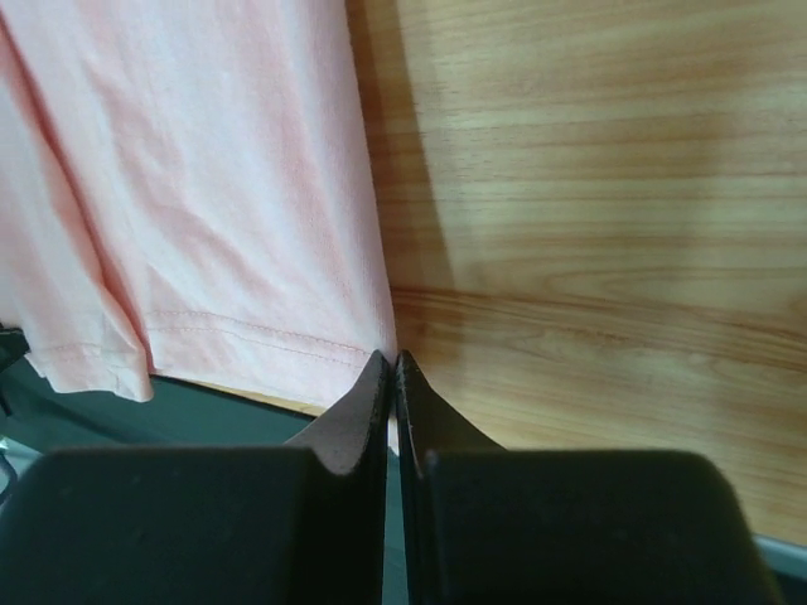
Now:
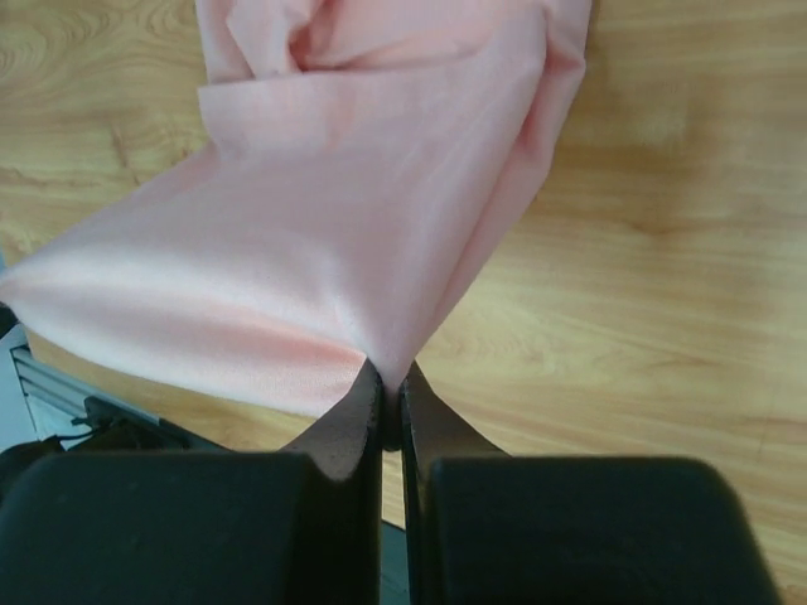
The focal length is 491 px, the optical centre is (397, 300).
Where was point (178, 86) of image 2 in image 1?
out of view
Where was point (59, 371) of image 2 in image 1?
out of view
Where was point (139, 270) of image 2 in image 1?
out of view
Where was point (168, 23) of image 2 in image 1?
out of view
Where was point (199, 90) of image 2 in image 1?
out of view
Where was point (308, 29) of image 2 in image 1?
out of view
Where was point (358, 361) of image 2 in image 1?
moved
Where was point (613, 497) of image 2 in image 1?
on the gripper
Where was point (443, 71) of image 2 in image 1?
out of view
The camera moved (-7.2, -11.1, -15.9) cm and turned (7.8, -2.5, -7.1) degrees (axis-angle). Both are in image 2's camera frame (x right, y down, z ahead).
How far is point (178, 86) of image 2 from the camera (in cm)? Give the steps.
Match in image 1: out of view, so can't triangulate
Estimated depth ≈ 36.2 cm
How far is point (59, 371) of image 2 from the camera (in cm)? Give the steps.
Match in image 1: out of view, so can't triangulate
Estimated depth ≈ 64.7 cm
